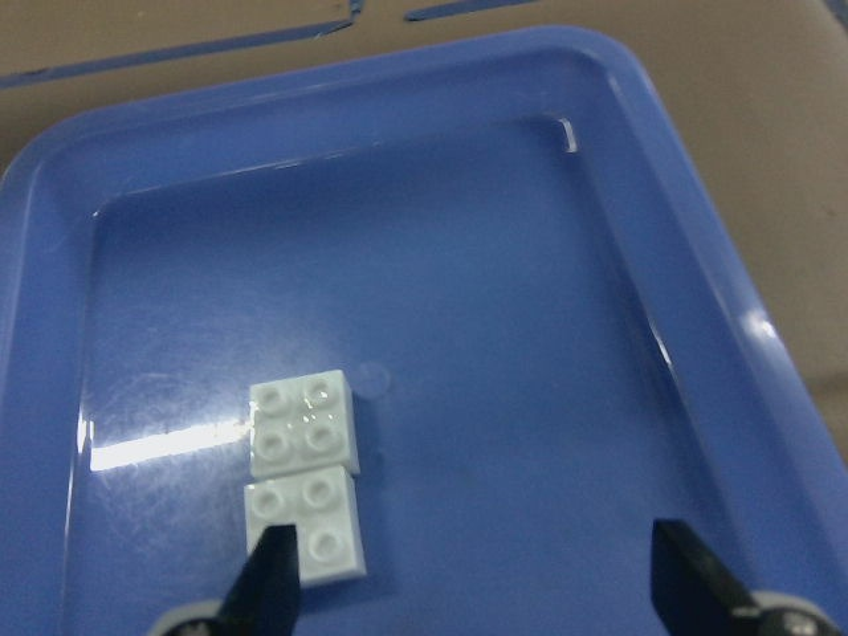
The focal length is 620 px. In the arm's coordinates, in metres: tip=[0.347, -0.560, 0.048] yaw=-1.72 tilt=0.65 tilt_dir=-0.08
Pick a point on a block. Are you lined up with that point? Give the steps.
Block: at (316, 500)
Going straight down, the gripper lands at: (471, 566)
Offset right in the picture ~ -0.047 m
Offset up in the picture ~ 0.017 m
Picture right, in the arm's axes = (cos(yaw), sin(yaw)) = (cos(-1.72), sin(-1.72)) = (-0.149, -0.989)
Picture up, in the arm's axes = (-sin(yaw), cos(yaw)) = (0.989, -0.149)
Move = offset right * picture right + offset up * picture up = -0.047 * (-0.149, -0.989) + 0.017 * (0.989, -0.149) = (0.024, 0.044) m
Goal = tip + move = (0.347, -0.560) + (0.024, 0.044) = (0.371, -0.516) m
Length of the move = sqrt(0.024**2 + 0.044**2) = 0.050 m
Lined up (within 0.02 m)? 0.050 >= 0.02, so no
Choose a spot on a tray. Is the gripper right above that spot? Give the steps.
Tray: at (472, 225)
Going straight down, the gripper lands at: (471, 566)
Offset right in the picture ~ 0.007 m
Offset up in the picture ~ 0.133 m
Picture right, in the arm's axes = (cos(yaw), sin(yaw)) = (cos(-1.72), sin(-1.72)) = (-0.149, -0.989)
Picture up, in the arm's axes = (-sin(yaw), cos(yaw)) = (0.989, -0.149)
Move = offset right * picture right + offset up * picture up = 0.007 * (-0.149, -0.989) + 0.133 * (0.989, -0.149) = (0.130, -0.027) m
Goal = tip + move = (0.347, -0.560) + (0.130, -0.027) = (0.477, -0.587) m
Length of the move = sqrt(0.130**2 + (-0.027)**2) = 0.133 m
Lined up (within 0.02 m)? 0.133 >= 0.02, so no
